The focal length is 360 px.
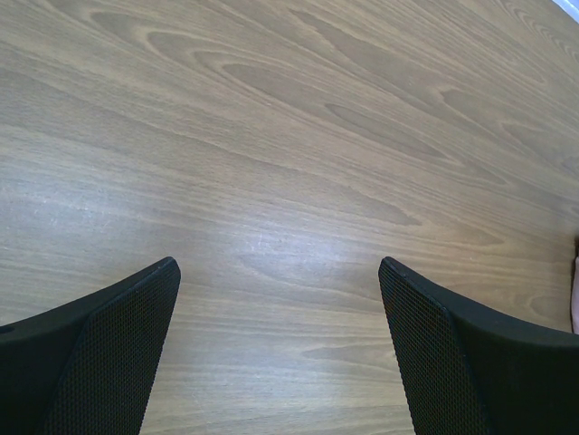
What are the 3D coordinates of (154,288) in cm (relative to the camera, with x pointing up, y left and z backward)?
(-2.3, 4.8, -12.4)

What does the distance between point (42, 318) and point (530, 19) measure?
0.637m

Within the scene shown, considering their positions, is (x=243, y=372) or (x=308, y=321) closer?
(x=243, y=372)

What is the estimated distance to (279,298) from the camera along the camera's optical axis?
0.927ft

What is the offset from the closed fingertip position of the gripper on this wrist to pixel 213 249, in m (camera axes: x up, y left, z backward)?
(-0.002, 0.052, -0.113)

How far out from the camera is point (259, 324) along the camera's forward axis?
27.3cm

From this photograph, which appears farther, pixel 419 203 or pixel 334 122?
pixel 419 203

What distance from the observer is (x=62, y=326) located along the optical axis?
0.259 feet

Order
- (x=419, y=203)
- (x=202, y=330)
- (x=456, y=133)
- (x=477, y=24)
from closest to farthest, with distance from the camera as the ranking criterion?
(x=202, y=330)
(x=419, y=203)
(x=456, y=133)
(x=477, y=24)

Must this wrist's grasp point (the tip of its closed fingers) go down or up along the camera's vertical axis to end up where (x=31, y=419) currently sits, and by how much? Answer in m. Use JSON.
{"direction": "down", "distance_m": 0.020}

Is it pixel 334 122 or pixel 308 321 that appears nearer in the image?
pixel 308 321

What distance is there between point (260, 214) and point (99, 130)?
0.414 ft

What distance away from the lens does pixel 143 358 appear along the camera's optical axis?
11.4 cm

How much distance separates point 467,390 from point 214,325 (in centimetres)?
20.9

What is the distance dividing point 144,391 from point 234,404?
0.539 feet

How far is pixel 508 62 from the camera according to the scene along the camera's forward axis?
0.453 m

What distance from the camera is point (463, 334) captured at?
77 mm

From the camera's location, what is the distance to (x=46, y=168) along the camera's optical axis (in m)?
0.220

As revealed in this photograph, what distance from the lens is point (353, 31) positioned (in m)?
0.341

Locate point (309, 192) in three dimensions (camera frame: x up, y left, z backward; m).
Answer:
(0.025, -0.015, -0.304)

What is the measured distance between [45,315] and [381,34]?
14.78 inches

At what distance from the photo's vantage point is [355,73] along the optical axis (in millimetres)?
338

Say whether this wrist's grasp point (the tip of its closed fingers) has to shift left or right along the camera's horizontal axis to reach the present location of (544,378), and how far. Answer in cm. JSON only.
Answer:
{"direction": "right", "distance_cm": 4.4}

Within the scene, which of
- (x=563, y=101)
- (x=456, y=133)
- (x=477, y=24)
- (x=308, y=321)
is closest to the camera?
(x=308, y=321)

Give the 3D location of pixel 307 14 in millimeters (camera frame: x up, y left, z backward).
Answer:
(187, -14, -318)

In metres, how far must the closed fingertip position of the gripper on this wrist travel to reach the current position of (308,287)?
0.152

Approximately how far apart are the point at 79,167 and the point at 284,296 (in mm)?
173
